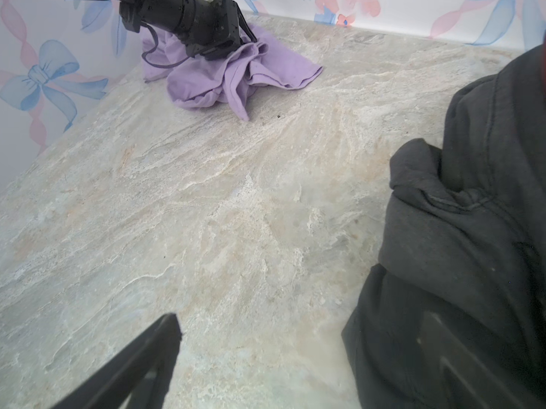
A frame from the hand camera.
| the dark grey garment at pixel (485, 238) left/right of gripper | right |
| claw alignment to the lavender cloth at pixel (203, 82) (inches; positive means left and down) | [6, -2] |
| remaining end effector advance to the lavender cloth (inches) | 15 |
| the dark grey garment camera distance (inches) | 6 |
